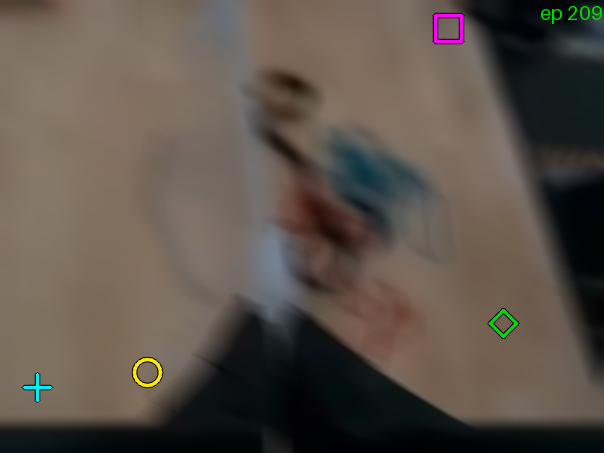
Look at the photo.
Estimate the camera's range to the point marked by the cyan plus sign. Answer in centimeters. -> 30.3 cm
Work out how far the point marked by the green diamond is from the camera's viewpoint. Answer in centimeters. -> 46.8 cm
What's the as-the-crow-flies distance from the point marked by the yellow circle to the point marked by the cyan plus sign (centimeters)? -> 7.3 cm
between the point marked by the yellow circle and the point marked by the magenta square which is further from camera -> the point marked by the magenta square
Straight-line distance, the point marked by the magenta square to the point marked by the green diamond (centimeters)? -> 34.8 cm
